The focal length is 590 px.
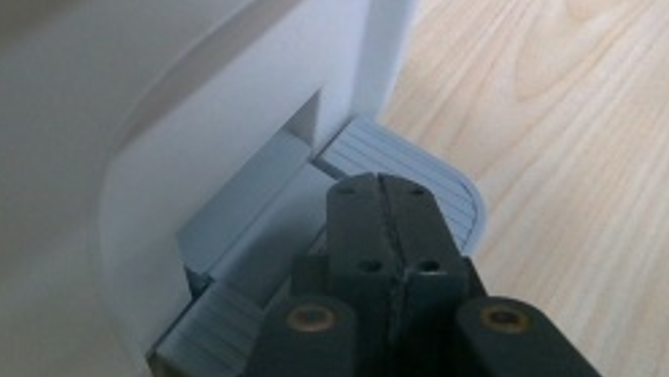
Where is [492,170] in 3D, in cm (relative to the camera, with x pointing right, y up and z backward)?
(4.0, 0.4, -15.0)

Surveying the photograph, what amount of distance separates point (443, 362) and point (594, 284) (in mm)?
69

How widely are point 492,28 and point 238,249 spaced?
0.390 ft

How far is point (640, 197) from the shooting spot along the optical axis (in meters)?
0.149

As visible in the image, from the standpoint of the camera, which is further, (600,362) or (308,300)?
(600,362)

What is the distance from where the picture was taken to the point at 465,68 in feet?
0.562

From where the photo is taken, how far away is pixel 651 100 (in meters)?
0.170

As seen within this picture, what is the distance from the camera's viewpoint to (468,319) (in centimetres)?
7.3

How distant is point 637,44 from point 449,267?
0.143 metres

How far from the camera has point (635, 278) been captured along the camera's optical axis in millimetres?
135

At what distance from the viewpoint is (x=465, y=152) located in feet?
0.504

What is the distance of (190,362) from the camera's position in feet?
0.300

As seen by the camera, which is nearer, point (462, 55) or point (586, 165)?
point (586, 165)

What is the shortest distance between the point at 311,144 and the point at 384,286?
0.052 meters

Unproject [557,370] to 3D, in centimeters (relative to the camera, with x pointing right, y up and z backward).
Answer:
(2.4, -2.0, -6.4)

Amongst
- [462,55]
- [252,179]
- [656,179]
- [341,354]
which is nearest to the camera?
[341,354]

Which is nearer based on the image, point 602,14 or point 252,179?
point 252,179

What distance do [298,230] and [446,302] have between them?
1.58 inches

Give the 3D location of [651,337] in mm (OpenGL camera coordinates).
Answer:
(68, -32, -127)

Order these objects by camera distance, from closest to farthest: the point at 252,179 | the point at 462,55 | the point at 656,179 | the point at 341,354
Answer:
1. the point at 341,354
2. the point at 252,179
3. the point at 656,179
4. the point at 462,55

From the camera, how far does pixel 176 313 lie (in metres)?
0.096

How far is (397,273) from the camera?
3.14 inches

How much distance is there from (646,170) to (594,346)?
0.054 meters
